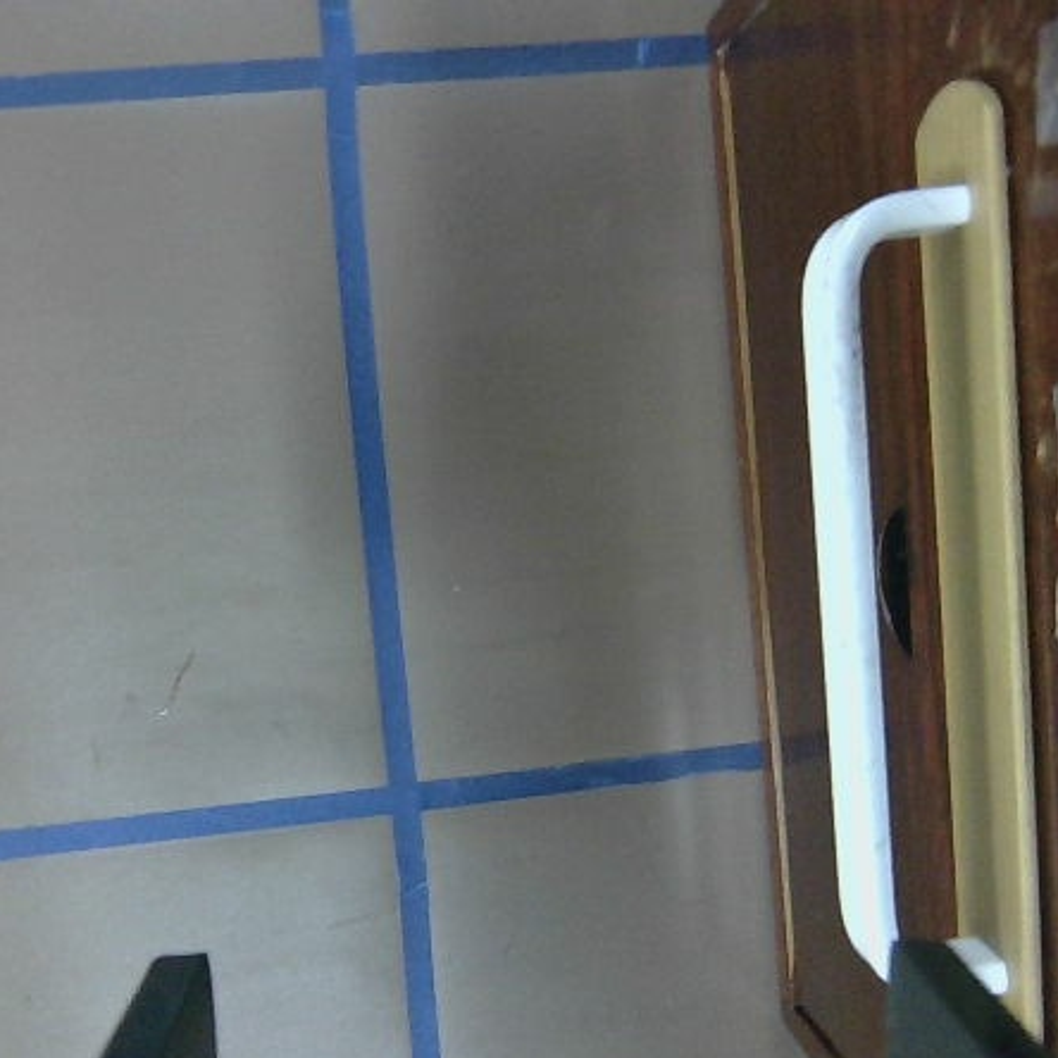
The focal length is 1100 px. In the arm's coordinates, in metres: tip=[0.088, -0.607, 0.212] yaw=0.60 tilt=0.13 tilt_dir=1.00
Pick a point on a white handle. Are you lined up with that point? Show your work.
White handle: at (842, 594)
Where the gripper would land: (423, 708)
Gap right in the picture ≈ 0.074 m
Gap up in the picture ≈ 0.048 m
Picture right, in the arm's axes = (cos(yaw), sin(yaw)) = (cos(0.60), sin(0.60)) = (0.825, 0.565)
Picture up, in the arm's axes = (-sin(yaw), cos(yaw)) = (-0.565, 0.825)
Move = gap right × picture right + gap up × picture up = 0.074 × (0.825, 0.565) + 0.048 × (-0.565, 0.825) = (0.034, 0.081) m
New position = tip + move = (0.088, -0.607) + (0.034, 0.081) = (0.122, -0.526) m
Length of the move = √(0.034² + 0.081²) = 0.088 m
Lined up (within 0.02 m)? 0.088 ≥ 0.02, so no
